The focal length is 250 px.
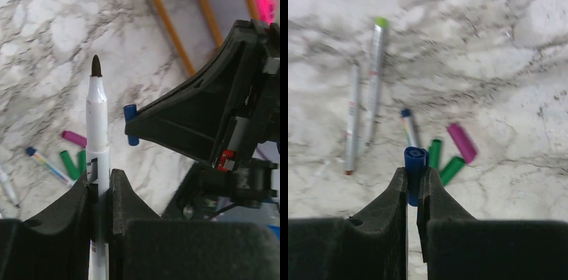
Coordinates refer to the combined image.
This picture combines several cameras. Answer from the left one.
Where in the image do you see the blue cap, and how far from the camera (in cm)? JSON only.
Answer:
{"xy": [130, 111], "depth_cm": 22.9}

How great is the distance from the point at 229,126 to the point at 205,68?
56 mm

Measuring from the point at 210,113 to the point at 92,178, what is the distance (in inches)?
4.94

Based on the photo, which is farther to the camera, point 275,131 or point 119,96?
point 119,96

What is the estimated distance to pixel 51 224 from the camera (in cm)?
6.8

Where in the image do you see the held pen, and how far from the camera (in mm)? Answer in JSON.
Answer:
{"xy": [97, 122], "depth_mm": 92}

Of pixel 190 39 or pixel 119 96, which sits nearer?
pixel 119 96

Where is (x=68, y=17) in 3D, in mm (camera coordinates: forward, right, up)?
(330, -96, 164)

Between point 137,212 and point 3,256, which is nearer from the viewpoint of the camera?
point 3,256

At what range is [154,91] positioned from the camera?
0.462 m

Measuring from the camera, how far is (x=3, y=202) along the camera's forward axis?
9.98 inches

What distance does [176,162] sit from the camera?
1.649 ft

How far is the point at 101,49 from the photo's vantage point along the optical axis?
37.1 cm

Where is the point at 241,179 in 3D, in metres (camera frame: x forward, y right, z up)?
(0.472, 0.182, -0.072)

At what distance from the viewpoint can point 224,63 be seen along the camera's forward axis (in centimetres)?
17.0

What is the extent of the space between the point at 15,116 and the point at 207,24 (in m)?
0.510

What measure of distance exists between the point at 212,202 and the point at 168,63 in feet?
1.025

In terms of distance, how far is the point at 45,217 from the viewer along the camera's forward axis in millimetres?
75

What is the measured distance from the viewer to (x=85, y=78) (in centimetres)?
34.7
